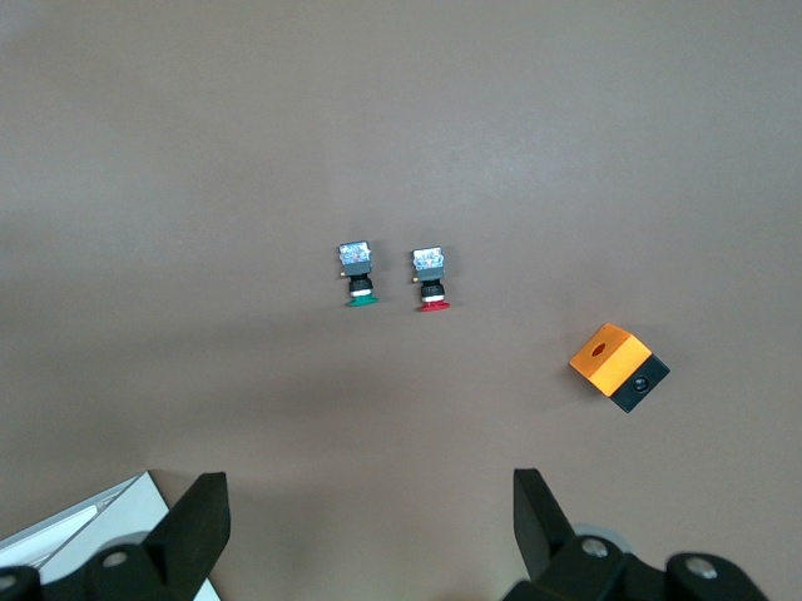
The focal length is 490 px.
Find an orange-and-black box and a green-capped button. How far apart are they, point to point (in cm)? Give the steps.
Orange-and-black box: pixel (618, 366), depth ≈ 55.6 cm
Green-capped button: pixel (359, 274), depth ≈ 60.1 cm
Difference across the image ≈ 32.1 cm
Depth difference = 60.1 - 55.6 = 4.5 cm
Straight-line distance = √(difference across the image² + depth difference²) = √(32.1² + 4.5²) = 32.4 cm
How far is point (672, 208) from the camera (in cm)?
60.1
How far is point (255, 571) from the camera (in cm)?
69.0
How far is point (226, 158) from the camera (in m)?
0.602
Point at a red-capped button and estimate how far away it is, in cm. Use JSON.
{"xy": [432, 277], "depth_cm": 59.3}
